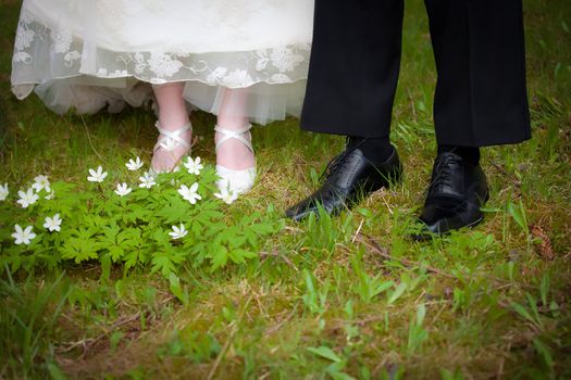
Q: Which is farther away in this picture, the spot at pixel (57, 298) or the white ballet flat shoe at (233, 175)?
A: The white ballet flat shoe at (233, 175) is the farther one.
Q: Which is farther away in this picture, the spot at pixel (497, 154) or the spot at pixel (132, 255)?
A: The spot at pixel (497, 154) is the farther one.
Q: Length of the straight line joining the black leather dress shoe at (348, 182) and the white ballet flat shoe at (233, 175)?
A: Somewhere around 0.8ft.
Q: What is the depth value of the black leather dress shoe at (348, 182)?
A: It's about 5.6ft away.
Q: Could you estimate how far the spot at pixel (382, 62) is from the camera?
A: It's roughly 5.4ft from the lens.
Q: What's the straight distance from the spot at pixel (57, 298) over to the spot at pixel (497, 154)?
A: Around 3.1ft.
